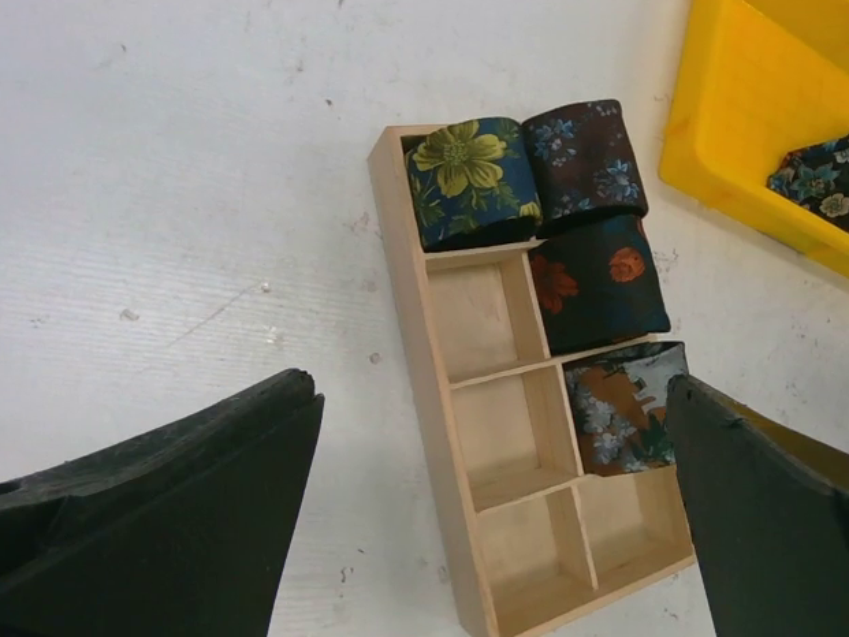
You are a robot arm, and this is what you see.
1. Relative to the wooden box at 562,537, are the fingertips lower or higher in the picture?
Higher.
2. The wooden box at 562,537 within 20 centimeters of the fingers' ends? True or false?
False.
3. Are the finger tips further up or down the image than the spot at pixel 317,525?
Up.
